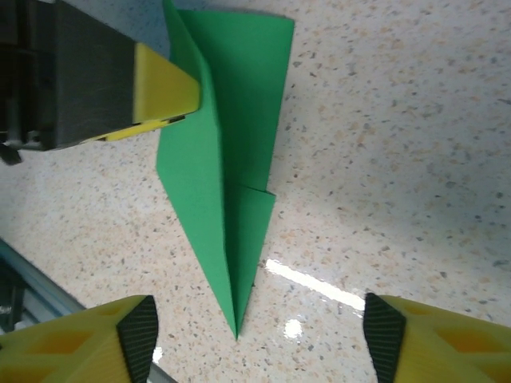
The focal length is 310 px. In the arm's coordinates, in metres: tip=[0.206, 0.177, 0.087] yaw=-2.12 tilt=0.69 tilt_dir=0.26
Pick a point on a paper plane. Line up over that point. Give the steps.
Paper plane: at (231, 152)
Spot straight below the gripper: (340, 259)
Offset right in the image ≈ -0.065 m
Offset up in the image ≈ 0.060 m
Image right, in the arm's axes = (cos(yaw), sin(yaw)) = (cos(-2.12), sin(-2.12)) = (-0.522, -0.853)
Image up, in the arm's axes = (-sin(yaw), cos(yaw)) = (0.853, -0.522)
Move = offset right × image right + offset up × image up = -0.065 × (-0.522, -0.853) + 0.060 × (0.853, -0.522) = (0.085, 0.024) m
Goal = tip + move = (0.206, 0.177) + (0.085, 0.024) = (0.291, 0.201) m
Length of the move = √(0.085² + 0.024²) = 0.088 m
Lined up already (within 0.02 m)? 0.088 ≥ 0.02, so no
